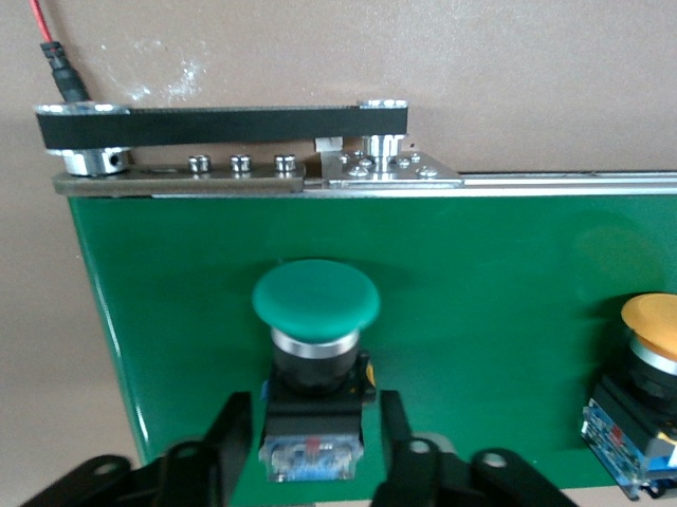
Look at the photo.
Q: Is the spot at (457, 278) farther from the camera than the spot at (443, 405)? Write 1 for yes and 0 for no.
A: 0
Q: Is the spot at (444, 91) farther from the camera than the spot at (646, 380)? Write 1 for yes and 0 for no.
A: 1
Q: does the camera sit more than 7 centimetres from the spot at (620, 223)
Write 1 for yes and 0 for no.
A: 1
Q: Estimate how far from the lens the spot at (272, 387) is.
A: 14.5 centimetres
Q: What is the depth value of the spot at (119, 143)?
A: 13.0 centimetres
